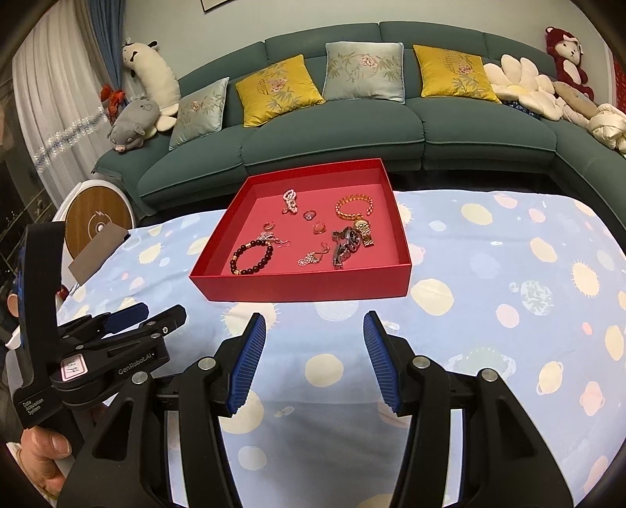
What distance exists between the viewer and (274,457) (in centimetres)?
14.4

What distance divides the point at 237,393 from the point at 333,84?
4.245 ft

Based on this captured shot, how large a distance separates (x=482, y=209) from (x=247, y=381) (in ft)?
1.230

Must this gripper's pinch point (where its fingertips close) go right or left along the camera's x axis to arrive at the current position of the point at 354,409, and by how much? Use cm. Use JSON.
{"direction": "right", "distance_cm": 3.3}

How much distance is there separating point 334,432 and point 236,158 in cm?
96.2

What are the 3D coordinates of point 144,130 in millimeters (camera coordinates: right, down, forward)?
(-969, -708, 994)

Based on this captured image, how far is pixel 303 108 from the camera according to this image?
1008mm

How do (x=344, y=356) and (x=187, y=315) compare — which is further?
(x=187, y=315)

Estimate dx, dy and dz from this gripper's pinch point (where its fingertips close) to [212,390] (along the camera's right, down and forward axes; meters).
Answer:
(-0.033, 0.007, -0.066)

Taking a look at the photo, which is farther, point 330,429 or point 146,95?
point 146,95

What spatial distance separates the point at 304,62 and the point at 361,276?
4.577 feet

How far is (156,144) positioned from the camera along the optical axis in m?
1.147

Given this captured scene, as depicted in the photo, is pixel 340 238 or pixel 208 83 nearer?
pixel 340 238

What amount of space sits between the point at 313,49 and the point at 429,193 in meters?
1.288

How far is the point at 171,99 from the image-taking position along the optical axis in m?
1.268

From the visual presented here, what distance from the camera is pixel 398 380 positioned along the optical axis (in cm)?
6.9

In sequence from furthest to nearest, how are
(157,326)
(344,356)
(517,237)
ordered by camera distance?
(517,237) → (344,356) → (157,326)

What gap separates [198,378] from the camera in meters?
0.064

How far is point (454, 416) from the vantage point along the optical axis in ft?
0.445

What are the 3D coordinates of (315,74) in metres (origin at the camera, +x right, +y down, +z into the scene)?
(0.012, -0.973, 1.044)

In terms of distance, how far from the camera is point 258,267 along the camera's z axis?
30.7 cm

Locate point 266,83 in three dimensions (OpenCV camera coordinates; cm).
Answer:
(-24.3, -88.3, 100.9)

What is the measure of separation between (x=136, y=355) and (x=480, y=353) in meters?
0.265

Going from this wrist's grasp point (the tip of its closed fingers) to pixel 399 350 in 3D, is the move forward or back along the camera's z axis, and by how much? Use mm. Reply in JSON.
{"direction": "back", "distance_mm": 45}

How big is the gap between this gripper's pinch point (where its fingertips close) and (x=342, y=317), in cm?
11.2

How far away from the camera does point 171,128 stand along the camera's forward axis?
3.922 feet

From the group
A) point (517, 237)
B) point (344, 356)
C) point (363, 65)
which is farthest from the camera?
point (363, 65)
